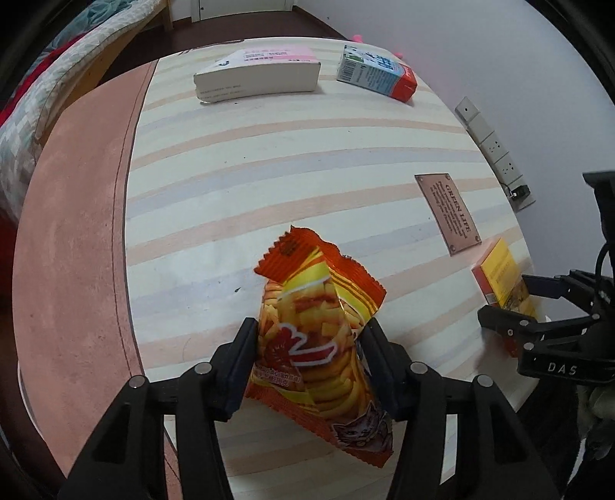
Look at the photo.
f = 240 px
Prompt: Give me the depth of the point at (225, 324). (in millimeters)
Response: 125 millimeters

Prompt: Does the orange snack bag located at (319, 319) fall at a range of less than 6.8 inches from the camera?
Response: Yes

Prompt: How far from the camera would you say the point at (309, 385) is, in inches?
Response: 3.1 inches

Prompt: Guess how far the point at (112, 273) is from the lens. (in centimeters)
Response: 11.8 centimeters

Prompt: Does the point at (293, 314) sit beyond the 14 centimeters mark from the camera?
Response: No

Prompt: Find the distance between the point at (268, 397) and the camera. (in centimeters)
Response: 10.0 centimeters

